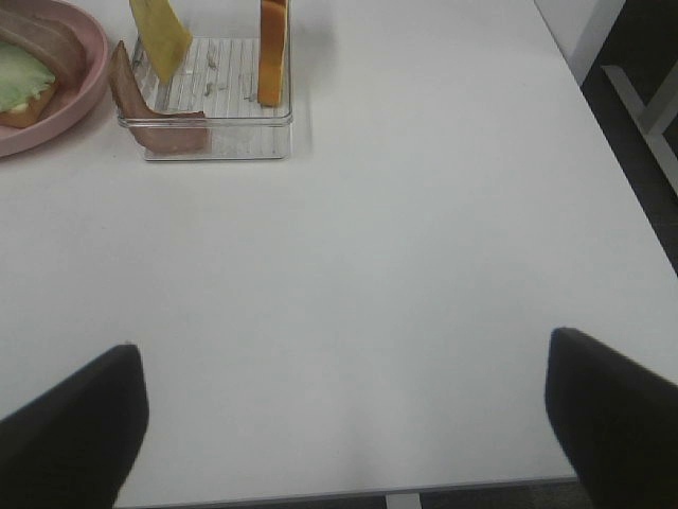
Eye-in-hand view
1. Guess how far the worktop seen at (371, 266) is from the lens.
~392 mm
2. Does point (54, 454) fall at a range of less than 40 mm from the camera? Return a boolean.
false
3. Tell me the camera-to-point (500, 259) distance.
~402 mm
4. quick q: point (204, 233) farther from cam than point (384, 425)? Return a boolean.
true
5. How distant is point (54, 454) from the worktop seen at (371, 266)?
~316 mm
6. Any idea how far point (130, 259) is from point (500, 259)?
~274 mm
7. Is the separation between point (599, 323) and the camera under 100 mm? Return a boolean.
false
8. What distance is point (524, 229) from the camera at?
~419 mm
